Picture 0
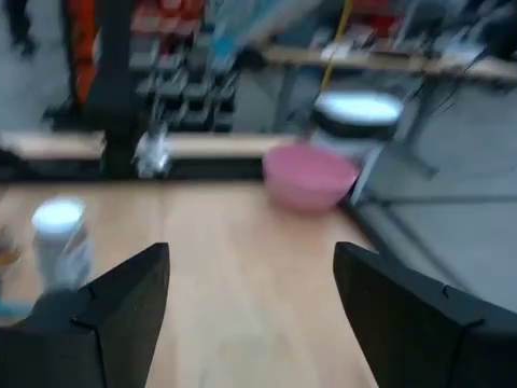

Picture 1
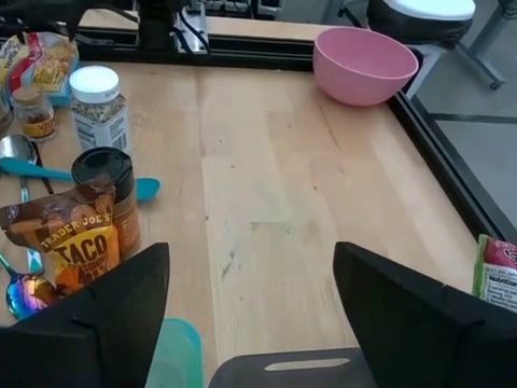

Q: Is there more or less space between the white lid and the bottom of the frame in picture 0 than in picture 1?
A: Less
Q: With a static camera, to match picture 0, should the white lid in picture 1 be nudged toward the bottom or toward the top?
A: Toward the bottom
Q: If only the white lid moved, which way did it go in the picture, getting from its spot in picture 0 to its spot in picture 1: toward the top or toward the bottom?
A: Toward the top
